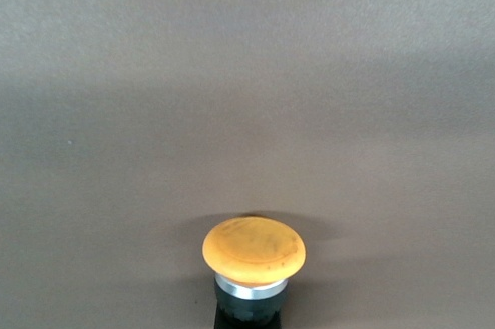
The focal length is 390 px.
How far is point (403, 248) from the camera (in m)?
0.180
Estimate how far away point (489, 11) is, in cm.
14.3
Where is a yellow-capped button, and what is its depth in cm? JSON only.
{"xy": [253, 250], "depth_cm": 14.6}
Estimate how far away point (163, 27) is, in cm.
13.8
